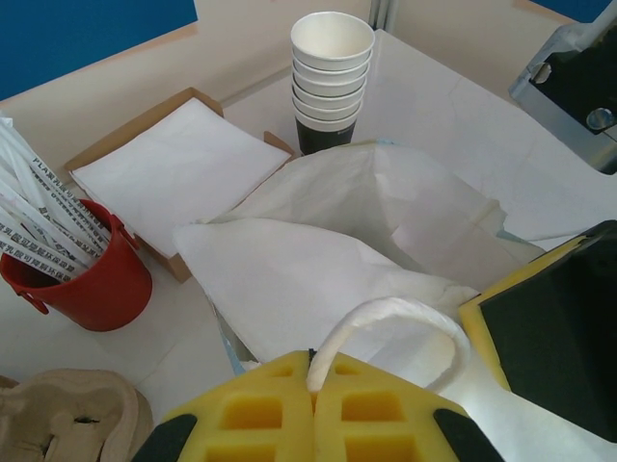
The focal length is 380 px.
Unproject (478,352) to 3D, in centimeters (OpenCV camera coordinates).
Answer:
(6.8, 4.9, 15.0)

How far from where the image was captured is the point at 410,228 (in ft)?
0.701

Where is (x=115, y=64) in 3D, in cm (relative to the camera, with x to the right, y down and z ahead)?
(-24.9, -21.4, 48.2)

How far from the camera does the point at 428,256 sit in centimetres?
20.9

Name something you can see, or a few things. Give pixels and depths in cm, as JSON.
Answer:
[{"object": "cardboard carrier", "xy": [67, 423], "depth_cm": 31.4}]

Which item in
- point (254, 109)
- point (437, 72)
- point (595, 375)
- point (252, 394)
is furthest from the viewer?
point (437, 72)

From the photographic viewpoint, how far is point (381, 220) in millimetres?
226

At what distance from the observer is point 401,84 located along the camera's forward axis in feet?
2.151

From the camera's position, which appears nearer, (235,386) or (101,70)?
(235,386)

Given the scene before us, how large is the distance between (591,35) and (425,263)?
13.2 centimetres

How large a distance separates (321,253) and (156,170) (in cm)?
35.7

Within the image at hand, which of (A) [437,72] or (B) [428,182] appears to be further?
(A) [437,72]

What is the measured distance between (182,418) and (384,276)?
0.146 metres

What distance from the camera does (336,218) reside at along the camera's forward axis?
23.3 centimetres

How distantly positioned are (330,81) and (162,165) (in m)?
0.240

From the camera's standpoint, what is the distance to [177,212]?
443 millimetres

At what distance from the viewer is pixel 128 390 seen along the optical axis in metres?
0.300

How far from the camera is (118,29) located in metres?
0.458
